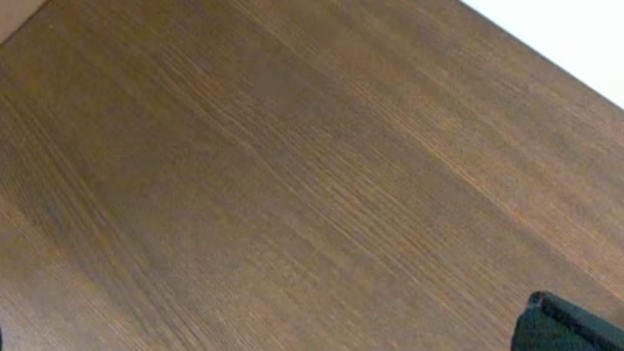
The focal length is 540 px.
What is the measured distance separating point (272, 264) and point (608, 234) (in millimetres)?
288

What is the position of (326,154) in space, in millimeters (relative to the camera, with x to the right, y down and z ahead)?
(12, -20, 485)

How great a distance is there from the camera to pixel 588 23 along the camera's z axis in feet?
1.48

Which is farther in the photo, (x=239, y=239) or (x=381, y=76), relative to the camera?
(x=381, y=76)

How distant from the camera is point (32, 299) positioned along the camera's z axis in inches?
17.47

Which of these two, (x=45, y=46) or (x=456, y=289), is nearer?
(x=456, y=289)

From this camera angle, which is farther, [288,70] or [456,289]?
[288,70]

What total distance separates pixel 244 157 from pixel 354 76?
0.423ft

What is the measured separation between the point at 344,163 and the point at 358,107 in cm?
5.5

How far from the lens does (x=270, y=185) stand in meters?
0.48

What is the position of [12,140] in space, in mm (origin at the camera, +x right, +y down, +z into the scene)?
(-279, -32, 474)

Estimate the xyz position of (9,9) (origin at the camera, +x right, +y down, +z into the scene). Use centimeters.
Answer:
(-28.8, -15.8, 47.4)

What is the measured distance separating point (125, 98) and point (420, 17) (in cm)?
29.5

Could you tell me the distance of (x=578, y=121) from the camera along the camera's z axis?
504 millimetres

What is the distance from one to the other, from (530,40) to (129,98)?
38.4 cm

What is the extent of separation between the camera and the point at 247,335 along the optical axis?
1.465 ft

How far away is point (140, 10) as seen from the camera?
510 mm

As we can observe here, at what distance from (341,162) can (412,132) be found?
0.07m

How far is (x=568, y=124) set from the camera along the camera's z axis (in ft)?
1.65

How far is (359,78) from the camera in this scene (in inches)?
19.85

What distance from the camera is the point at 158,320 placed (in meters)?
0.45
